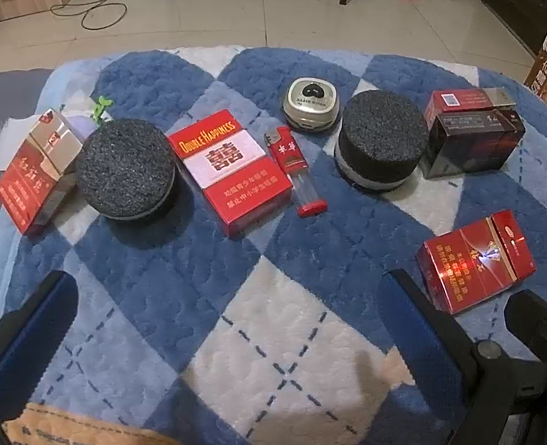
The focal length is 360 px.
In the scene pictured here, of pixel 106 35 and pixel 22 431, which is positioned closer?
pixel 22 431

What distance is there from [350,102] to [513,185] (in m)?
0.186

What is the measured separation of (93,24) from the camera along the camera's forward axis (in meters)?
1.215

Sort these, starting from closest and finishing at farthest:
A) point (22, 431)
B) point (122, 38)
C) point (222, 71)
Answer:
point (22, 431)
point (222, 71)
point (122, 38)

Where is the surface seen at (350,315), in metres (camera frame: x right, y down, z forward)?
(0.054, 0.065, 0.238)

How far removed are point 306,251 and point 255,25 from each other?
1275mm

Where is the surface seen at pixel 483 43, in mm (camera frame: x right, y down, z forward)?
(1094, -831, 1388)

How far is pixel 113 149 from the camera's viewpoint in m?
0.221

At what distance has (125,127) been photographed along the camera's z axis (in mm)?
227

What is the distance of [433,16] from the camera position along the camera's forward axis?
145.7 cm

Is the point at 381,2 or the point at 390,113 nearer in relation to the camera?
the point at 390,113

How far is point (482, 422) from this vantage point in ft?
0.178

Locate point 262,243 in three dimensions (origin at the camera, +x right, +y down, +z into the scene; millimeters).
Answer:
(-8, 16, 260)

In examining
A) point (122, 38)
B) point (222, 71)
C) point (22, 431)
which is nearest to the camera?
point (22, 431)

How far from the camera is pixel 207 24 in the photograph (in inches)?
48.88

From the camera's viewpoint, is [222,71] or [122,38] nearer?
[222,71]

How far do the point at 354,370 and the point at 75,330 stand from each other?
19.5 centimetres

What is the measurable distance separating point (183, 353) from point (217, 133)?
0.167 m

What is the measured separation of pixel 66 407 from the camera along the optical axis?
19.3 centimetres

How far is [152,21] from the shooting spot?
1.239 metres

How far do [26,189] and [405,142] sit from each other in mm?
293

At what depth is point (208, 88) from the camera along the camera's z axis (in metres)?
0.325

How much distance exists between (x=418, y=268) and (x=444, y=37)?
5.169 ft
